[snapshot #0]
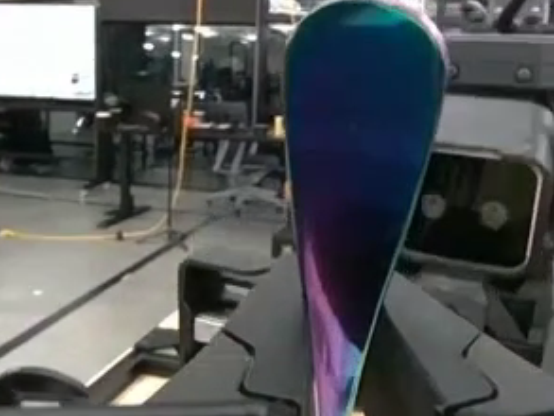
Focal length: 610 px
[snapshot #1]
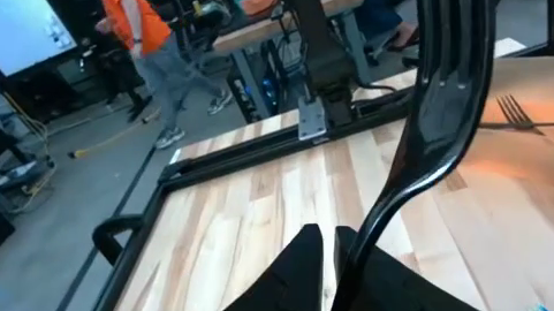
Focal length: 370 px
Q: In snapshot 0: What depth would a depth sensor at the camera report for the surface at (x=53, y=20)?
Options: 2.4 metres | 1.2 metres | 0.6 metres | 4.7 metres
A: 4.7 metres
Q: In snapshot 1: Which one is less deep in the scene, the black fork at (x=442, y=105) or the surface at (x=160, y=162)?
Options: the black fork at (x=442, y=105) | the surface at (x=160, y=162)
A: the black fork at (x=442, y=105)
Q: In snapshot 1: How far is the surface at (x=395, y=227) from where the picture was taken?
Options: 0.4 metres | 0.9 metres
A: 0.4 metres
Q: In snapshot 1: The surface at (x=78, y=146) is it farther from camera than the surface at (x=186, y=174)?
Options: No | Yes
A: Yes
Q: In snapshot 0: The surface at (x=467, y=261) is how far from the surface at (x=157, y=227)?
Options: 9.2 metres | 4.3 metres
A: 4.3 metres
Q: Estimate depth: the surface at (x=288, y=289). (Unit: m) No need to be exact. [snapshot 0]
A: 0.1 metres
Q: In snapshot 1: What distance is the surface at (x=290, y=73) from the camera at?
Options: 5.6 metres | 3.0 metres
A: 3.0 metres
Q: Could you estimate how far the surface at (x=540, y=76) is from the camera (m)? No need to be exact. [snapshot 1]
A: 0.5 metres
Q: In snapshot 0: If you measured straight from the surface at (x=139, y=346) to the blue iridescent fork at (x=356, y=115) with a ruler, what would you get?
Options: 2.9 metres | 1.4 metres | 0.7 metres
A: 0.7 metres
